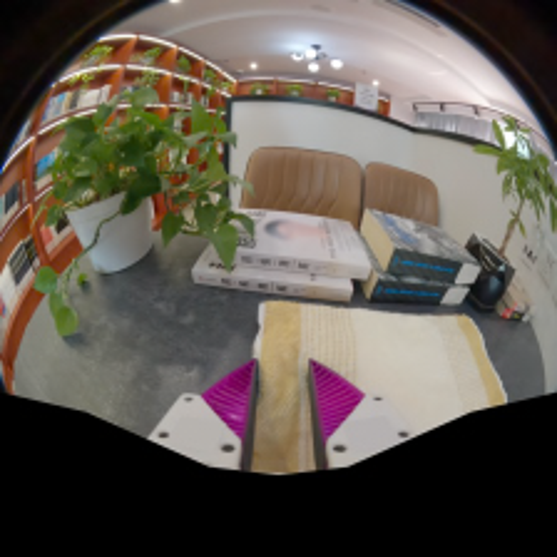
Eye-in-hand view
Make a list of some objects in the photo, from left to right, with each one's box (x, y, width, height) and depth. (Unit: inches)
1. white plant pot: [67, 194, 87, 80]; 10.9 in
2. white book: [191, 246, 162, 55]; 11.0 in
3. white book: [234, 209, 137, 69]; 11.9 in
4. brown leather chair: [241, 147, 122, 82]; 27.7 in
5. brown leather chair: [363, 162, 75, 64]; 29.7 in

